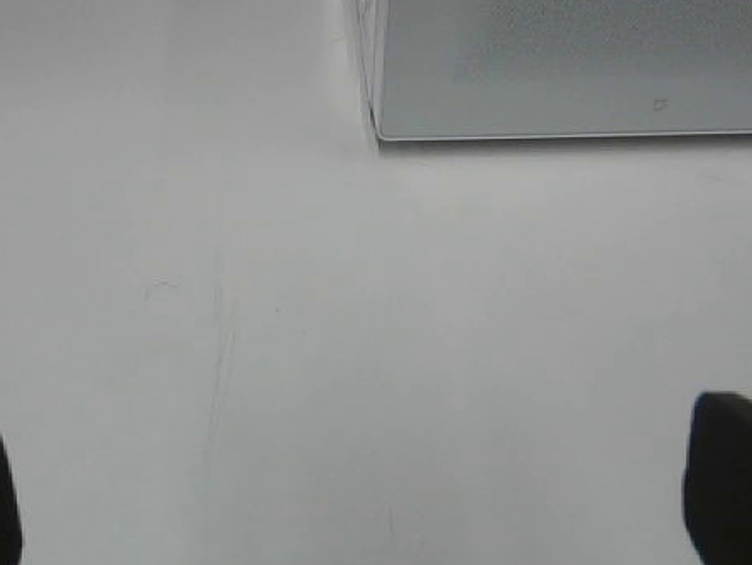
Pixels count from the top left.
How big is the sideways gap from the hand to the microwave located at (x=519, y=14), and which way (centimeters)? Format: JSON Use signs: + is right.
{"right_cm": 9.7}
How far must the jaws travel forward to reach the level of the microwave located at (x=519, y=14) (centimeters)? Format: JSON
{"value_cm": 38.0}
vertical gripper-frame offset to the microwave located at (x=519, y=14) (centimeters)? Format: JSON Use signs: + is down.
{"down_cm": -3.7}
